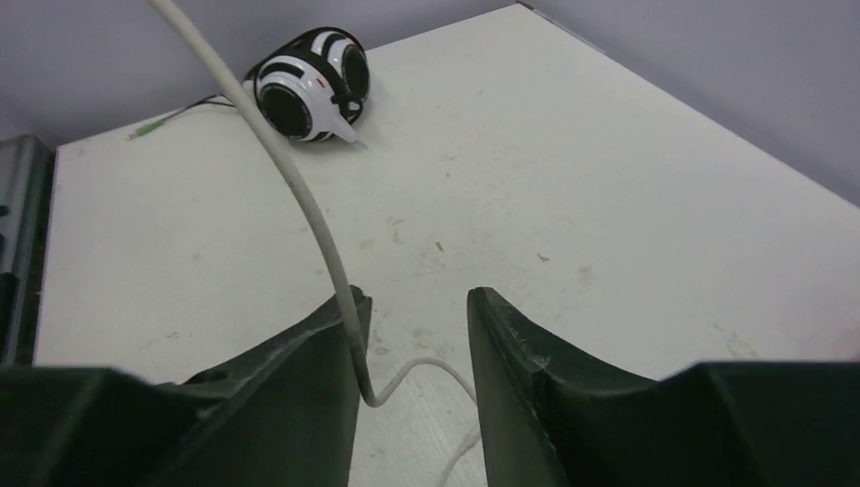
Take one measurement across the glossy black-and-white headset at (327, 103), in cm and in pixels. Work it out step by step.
Real size ~ 12.5 cm
Endpoints: (287, 42), (352, 140)
Apparent size = sqrt((352 - 287)**2 + (140 - 42)**2) = 118 px
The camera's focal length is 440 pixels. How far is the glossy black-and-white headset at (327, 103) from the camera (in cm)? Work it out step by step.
Distance = focal length * real size / apparent size = 440 * 12.5 / 118 = 46.6 cm
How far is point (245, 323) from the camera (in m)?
0.367
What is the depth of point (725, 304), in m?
0.344
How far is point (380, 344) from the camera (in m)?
0.346
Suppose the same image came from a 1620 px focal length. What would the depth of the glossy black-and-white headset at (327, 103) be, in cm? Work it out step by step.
Distance = focal length * real size / apparent size = 1620 * 12.5 / 118 = 171.6 cm
